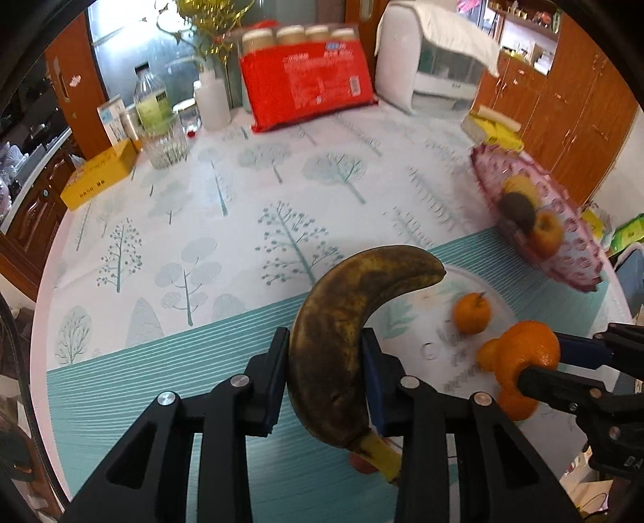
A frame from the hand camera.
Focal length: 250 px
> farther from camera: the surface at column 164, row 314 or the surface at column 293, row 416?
the surface at column 164, row 314
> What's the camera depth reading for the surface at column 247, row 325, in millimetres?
~214 mm
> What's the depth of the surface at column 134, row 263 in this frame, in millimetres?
~244 mm
